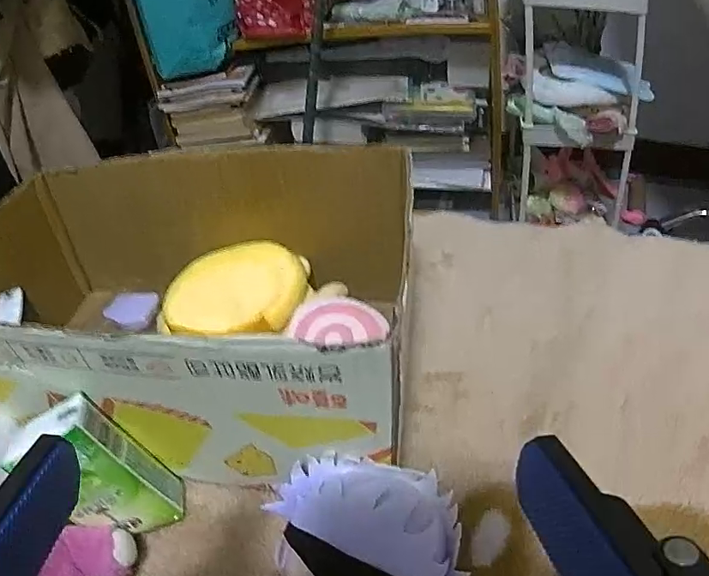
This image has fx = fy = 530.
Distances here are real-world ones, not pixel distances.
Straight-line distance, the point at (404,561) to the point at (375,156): 19 centimeters.
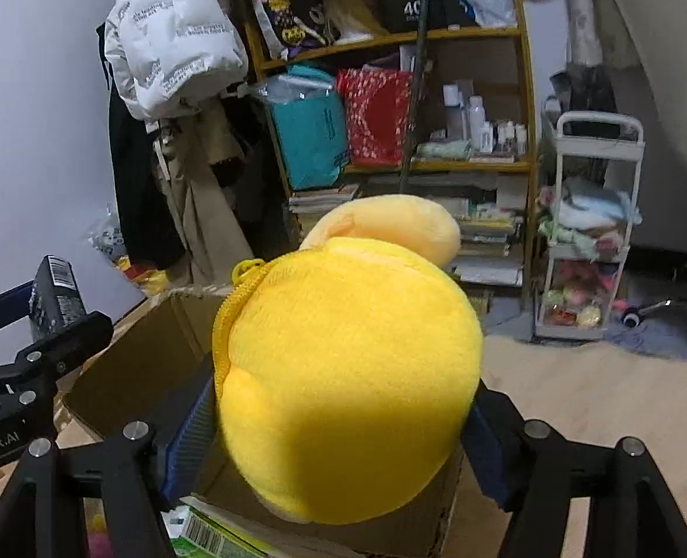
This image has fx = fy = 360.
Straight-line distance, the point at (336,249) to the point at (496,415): 6 centimeters.
